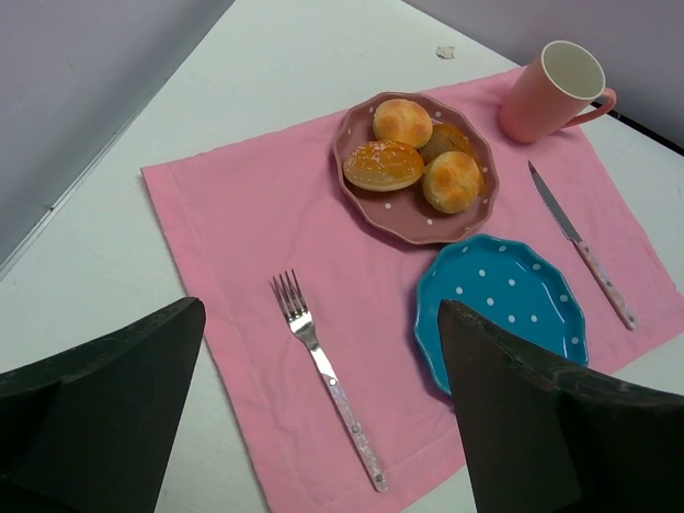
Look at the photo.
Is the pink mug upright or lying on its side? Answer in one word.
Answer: Upright
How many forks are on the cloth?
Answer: Just one
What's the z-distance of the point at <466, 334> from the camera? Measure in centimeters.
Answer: 12.2 centimetres, roughly.
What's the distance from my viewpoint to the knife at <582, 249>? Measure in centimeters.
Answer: Somewhere near 51.9 centimetres.
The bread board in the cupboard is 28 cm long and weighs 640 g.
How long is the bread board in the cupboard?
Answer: The bread board is 28 cm long.
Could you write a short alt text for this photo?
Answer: A pink cloth on a white table holds a plate of bread rolls, a blue polka-dot plate, a mug, a fork and a knife.
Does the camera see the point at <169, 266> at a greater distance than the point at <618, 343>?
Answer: no
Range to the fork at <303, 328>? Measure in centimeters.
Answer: 40.8 centimetres or so.
